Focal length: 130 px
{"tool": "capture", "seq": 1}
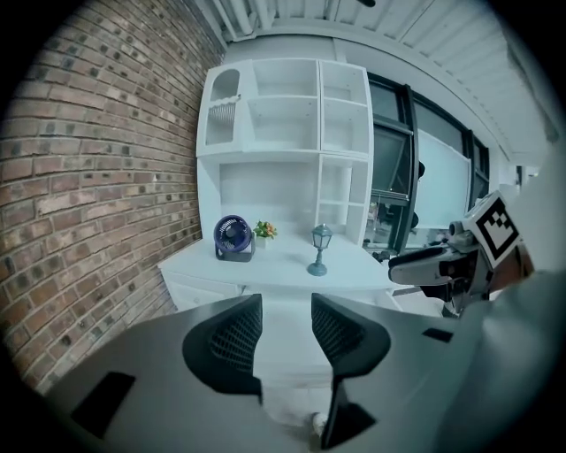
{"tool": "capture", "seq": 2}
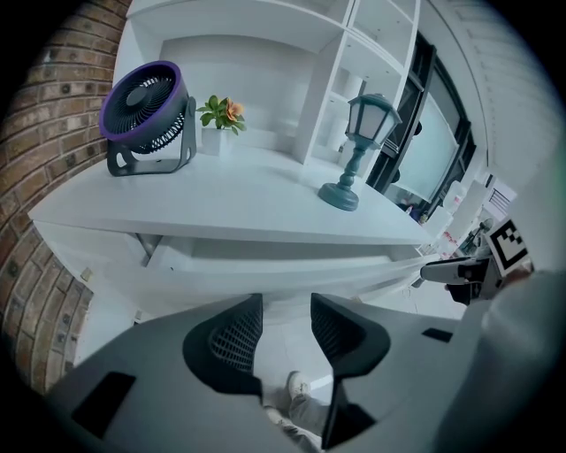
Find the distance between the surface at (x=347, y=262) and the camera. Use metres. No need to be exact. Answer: 0.29
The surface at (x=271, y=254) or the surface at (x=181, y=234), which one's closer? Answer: surface at (x=181, y=234)
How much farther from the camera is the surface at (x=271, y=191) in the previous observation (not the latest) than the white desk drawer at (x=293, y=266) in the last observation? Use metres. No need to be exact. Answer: 0.74
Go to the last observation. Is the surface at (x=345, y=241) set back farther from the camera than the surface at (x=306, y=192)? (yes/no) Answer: no
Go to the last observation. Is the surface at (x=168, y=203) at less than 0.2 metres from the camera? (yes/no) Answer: yes
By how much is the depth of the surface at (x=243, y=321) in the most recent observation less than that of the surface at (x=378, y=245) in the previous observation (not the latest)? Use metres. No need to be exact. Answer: 1.46
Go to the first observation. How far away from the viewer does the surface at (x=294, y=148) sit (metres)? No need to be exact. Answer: 0.84
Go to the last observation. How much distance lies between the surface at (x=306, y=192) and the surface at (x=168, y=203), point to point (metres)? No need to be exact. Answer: 0.20
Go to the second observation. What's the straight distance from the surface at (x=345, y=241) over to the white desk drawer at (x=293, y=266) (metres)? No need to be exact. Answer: 0.13
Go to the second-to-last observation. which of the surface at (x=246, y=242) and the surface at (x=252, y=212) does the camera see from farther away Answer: surface at (x=252, y=212)
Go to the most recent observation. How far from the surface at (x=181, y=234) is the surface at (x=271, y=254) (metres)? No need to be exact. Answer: 0.18
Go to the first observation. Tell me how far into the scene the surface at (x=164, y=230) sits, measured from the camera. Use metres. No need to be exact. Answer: 0.60
